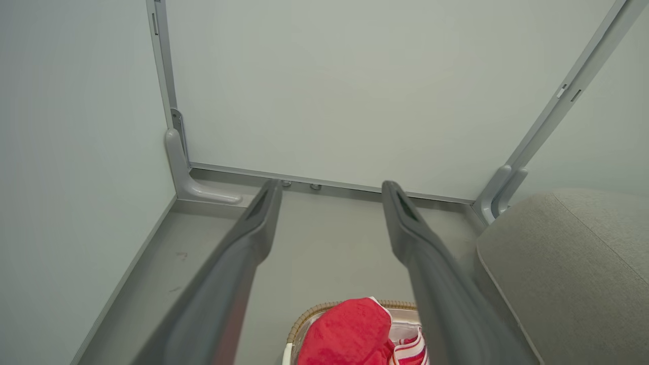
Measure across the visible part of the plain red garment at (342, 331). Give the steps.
Actual span ≈ 12.4 cm
Edge pixels: (308, 331), (389, 331)
Span in the image = 389 - 308 = 81 px
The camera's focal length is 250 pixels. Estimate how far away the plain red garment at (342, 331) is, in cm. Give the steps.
Depth = focal length · actual span / span in the image = 250 · 12.4 / 81 = 38.3 cm
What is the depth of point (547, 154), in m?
0.747
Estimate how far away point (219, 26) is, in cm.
50.5
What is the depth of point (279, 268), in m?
0.592
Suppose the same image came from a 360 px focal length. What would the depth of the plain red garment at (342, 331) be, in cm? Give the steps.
Depth = focal length · actual span / span in the image = 360 · 12.4 / 81 = 55.1 cm
